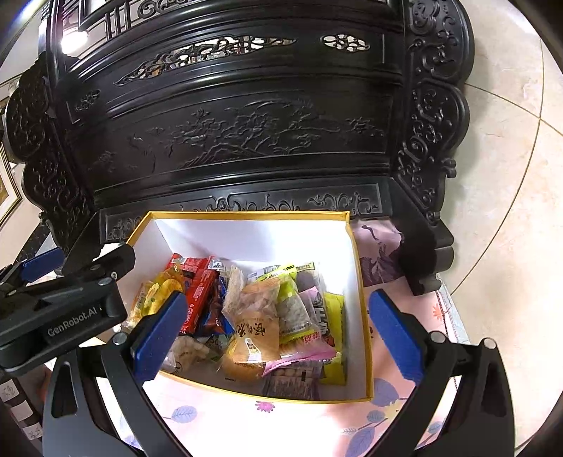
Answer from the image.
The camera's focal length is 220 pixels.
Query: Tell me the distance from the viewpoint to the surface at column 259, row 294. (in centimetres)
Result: 23.7 centimetres
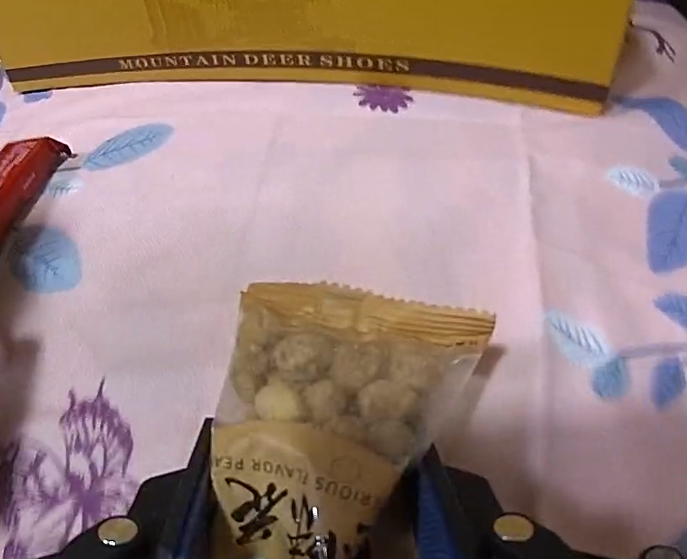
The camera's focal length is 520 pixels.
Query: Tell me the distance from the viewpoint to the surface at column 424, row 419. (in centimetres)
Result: 10.4 centimetres
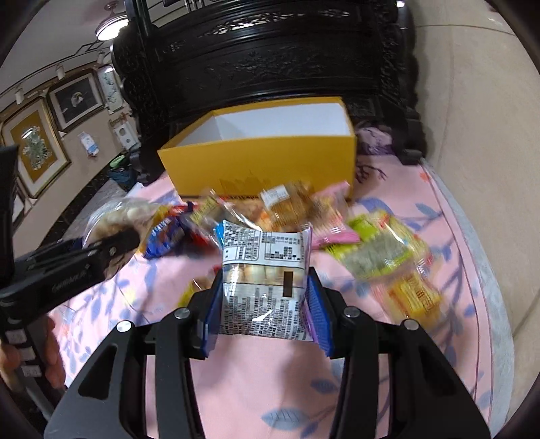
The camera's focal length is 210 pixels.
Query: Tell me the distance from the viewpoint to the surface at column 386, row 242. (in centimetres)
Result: 21.7 centimetres
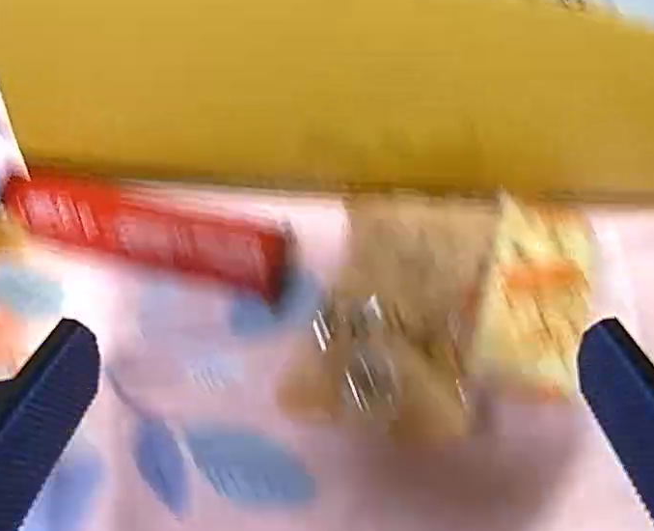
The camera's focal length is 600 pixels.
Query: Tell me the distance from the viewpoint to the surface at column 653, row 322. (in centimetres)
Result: 25.1 centimetres
